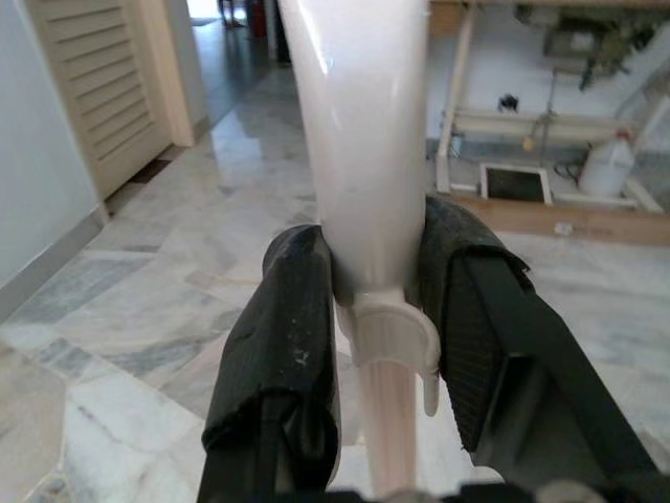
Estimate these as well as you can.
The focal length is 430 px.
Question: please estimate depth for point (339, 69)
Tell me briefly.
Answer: 6.7 cm.

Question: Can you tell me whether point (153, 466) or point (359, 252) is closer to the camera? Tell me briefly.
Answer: Going with point (359, 252).

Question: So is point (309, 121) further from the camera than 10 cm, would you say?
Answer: Nope

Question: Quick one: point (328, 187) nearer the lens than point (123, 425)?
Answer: Yep

